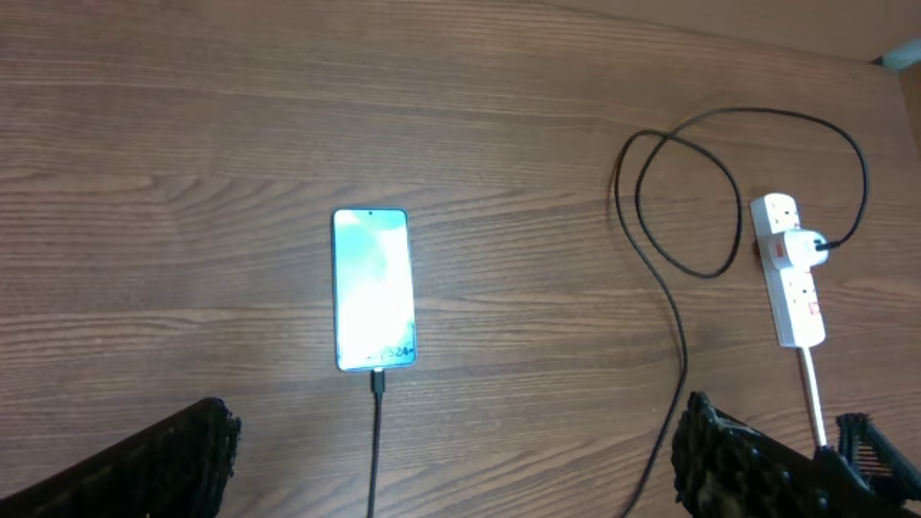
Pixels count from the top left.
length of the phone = 16 cm.
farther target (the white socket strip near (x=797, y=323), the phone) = The white socket strip.
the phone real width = 7 cm.
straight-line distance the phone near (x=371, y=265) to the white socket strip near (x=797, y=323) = 55 cm.
